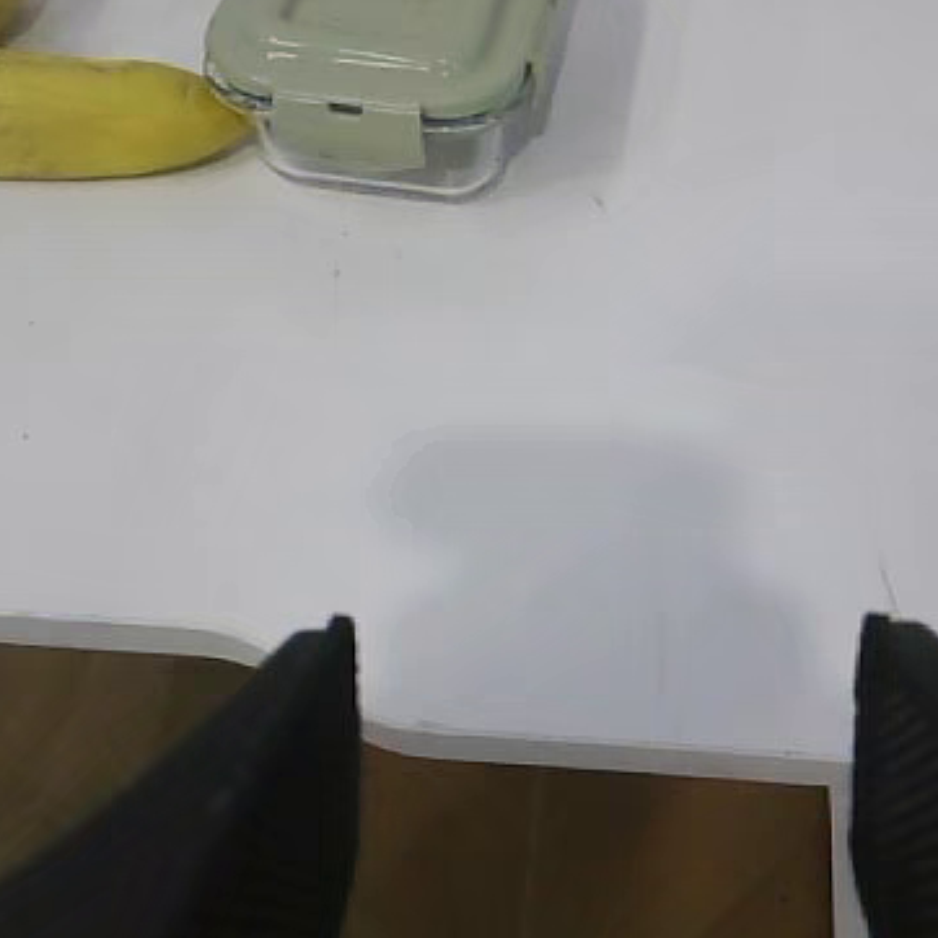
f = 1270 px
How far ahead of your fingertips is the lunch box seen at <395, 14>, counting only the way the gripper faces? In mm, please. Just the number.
317
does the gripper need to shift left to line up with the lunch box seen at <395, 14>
Yes
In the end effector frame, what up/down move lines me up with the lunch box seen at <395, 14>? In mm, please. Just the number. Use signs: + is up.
+29
